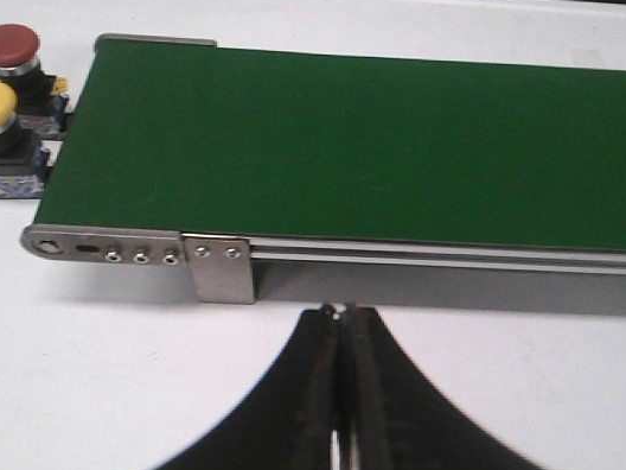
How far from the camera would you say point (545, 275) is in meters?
0.38

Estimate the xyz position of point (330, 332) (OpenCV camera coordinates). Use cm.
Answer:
(0.3, 1.7, 10.0)

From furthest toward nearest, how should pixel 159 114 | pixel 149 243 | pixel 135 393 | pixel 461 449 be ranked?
pixel 159 114 > pixel 135 393 > pixel 149 243 > pixel 461 449

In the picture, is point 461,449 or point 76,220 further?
point 76,220

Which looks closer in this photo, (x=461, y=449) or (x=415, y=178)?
(x=461, y=449)

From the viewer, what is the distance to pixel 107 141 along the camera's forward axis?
0.34 m

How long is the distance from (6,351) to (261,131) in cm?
19.0

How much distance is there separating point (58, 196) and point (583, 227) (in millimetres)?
282

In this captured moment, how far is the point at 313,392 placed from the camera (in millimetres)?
80

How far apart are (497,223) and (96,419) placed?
239mm

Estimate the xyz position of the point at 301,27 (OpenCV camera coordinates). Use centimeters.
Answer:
(-1.0, -18.5, 51.8)

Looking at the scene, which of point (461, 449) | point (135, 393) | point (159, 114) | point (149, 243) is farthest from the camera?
point (159, 114)

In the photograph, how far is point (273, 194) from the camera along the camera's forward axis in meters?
0.32

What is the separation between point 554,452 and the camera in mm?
321

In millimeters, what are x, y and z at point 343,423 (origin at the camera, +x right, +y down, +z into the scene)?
(5, 33, 103)

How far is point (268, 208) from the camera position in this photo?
316mm

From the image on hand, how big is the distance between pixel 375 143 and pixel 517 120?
0.09 meters

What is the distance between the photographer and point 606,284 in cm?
38.3

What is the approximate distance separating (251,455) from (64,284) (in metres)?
0.34

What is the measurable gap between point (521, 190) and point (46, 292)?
28.7cm

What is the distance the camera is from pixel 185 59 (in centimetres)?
38.1

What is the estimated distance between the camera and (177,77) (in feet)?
1.22

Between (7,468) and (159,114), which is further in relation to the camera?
(159,114)
